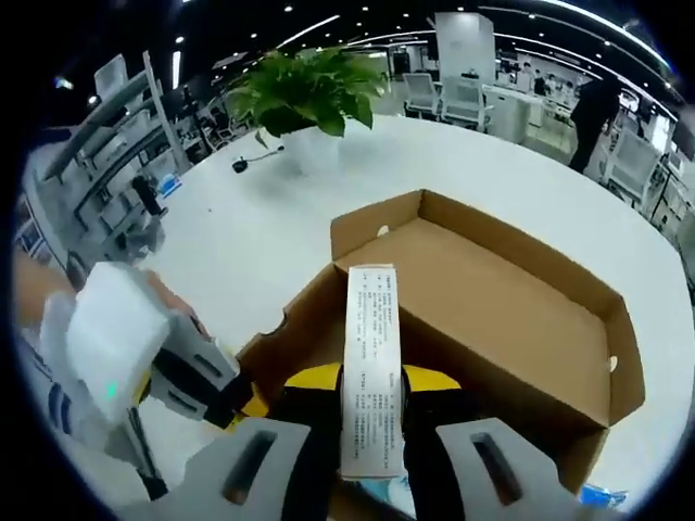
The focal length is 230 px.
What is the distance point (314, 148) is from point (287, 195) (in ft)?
0.434

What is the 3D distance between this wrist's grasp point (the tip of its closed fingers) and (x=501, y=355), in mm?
85

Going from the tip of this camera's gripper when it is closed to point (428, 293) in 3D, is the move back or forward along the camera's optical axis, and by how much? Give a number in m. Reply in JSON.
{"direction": "forward", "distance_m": 0.054}

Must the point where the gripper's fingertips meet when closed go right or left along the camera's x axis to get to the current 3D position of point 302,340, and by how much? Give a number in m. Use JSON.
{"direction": "left", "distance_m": 0.072}

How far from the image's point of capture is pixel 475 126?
2.019m

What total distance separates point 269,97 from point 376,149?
1.123 feet

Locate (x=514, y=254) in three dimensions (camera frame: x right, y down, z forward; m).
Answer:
(0.174, -0.012, 0.226)

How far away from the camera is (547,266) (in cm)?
19.9

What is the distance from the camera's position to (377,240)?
242mm

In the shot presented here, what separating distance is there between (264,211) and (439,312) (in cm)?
44.5

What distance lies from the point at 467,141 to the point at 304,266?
62.6 cm

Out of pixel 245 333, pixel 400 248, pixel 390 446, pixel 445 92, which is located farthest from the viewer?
pixel 445 92

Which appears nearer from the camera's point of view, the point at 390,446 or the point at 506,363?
the point at 390,446

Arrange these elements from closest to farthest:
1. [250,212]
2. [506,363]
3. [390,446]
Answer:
[390,446] → [506,363] → [250,212]

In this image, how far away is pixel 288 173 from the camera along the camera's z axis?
590 mm

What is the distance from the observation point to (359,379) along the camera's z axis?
0.095m

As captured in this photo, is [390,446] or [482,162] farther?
[482,162]

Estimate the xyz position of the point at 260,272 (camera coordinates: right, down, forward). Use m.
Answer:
(-0.169, 0.013, 0.345)

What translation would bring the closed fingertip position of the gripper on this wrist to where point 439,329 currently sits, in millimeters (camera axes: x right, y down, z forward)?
(41, -10, 24)

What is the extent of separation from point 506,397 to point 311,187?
52.6 centimetres

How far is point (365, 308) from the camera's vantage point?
0.369 feet

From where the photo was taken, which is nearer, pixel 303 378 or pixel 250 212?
pixel 303 378

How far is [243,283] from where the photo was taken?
1.102 ft

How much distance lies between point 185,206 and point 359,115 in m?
0.691

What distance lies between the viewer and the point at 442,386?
8.2 centimetres

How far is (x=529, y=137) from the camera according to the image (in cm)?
249.8

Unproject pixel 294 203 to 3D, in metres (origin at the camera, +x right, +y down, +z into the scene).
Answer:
(-0.150, -0.132, 0.467)
